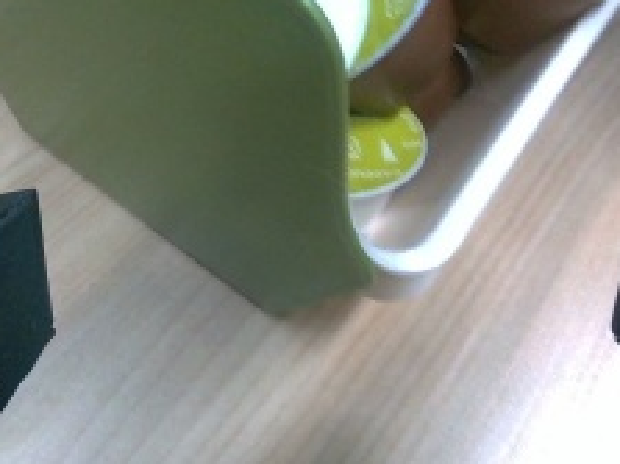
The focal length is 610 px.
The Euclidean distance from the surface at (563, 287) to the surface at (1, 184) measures 0.194 meters.
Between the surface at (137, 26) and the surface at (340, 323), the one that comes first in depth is the surface at (137, 26).
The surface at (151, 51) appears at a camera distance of 0.111 meters.
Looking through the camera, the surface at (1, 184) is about 0.210 meters away.
